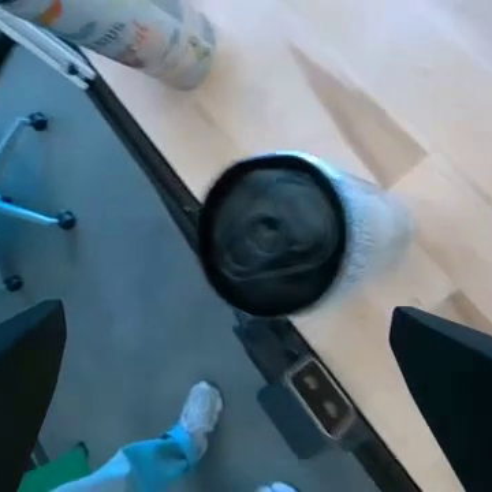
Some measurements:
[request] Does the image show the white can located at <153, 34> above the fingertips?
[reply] yes
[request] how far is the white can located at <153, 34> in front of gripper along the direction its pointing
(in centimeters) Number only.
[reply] 20.2
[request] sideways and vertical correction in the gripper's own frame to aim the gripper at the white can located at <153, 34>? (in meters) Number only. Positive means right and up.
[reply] -0.037, 0.083
